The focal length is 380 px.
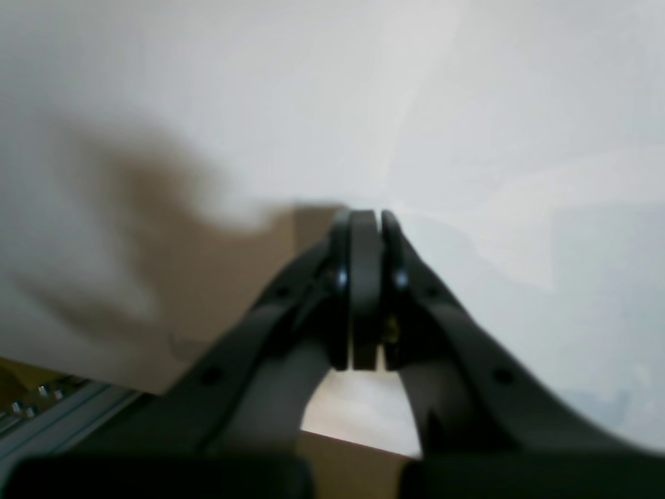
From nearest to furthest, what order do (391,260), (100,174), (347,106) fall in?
(391,260), (347,106), (100,174)

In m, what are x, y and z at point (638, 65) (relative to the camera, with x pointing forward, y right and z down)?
(0.092, 0.080, -0.048)

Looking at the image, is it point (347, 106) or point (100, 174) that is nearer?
point (347, 106)

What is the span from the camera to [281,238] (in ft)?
0.547

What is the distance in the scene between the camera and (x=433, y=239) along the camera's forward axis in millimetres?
135

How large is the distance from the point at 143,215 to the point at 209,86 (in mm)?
74

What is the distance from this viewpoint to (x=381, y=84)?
12.8cm

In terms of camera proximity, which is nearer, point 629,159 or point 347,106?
point 629,159

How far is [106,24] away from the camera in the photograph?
16.9 cm

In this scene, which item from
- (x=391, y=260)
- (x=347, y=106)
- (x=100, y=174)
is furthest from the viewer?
(x=100, y=174)

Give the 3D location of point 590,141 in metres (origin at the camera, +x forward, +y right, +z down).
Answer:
(0.102, 0.074, -0.031)

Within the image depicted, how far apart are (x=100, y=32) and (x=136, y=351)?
163 millimetres

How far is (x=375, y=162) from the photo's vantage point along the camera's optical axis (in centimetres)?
13.7

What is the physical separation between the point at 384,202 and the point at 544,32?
0.070 meters

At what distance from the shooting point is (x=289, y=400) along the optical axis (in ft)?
0.272

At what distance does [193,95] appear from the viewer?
162 mm

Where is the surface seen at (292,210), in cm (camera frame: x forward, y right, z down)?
(16.0, -1.6, -1.6)

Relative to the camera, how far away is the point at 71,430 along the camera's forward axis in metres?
0.405

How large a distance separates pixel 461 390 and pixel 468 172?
81 millimetres

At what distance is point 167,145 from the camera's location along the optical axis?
0.175 m

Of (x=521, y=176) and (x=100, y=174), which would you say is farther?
(x=100, y=174)

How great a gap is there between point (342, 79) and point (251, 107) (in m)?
0.040

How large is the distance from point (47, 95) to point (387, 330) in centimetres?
20.7
